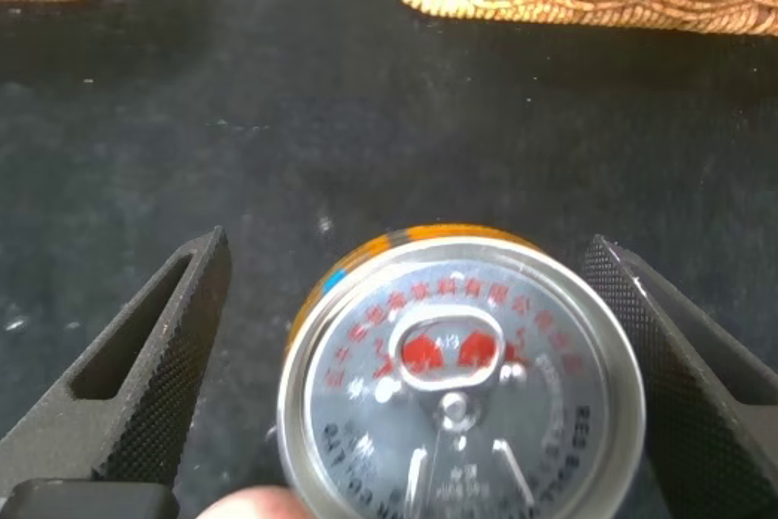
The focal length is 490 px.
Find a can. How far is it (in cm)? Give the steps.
Position in the image: (459, 403)
Opposite edges: (282, 378), (640, 378)
Apparent size = 640 - 282 = 358 px
Actual size ~ 5.8 cm
Distance from the camera = focal length * actual size / apparent size = 490 * 5.8 / 358 = 7.9 cm
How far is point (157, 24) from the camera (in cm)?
16.4
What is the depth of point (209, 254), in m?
0.115
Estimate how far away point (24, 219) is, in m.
0.170
